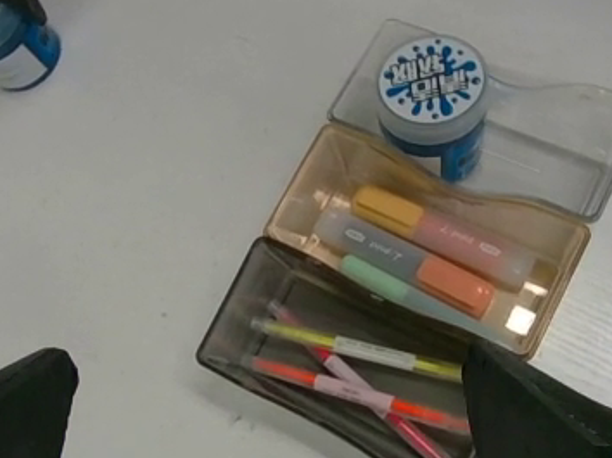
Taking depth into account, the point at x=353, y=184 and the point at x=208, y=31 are 180mm apart.
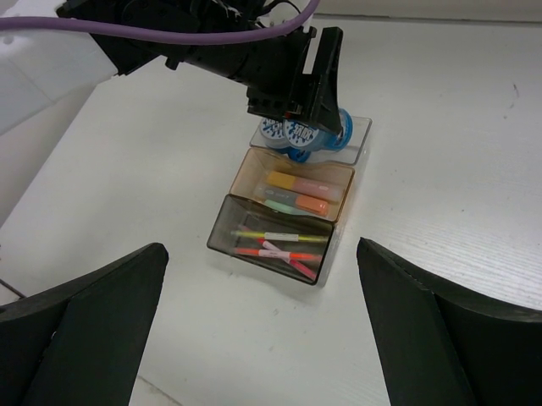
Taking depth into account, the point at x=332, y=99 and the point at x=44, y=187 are 652mm apart.
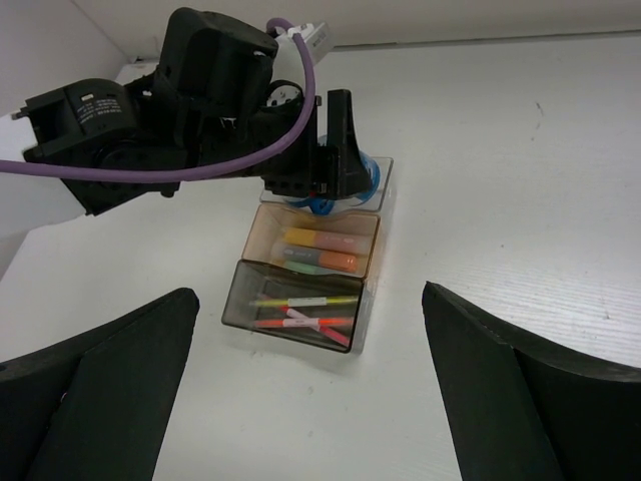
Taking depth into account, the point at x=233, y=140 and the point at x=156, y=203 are 413mm apart.
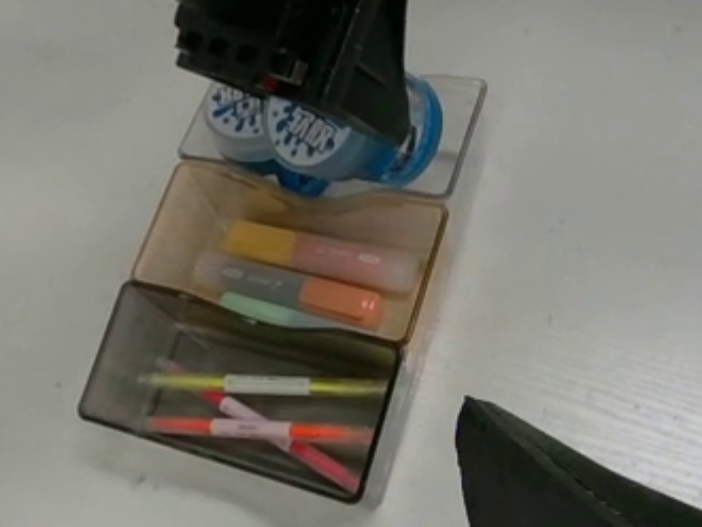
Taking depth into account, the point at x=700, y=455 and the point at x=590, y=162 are 175mm apart.
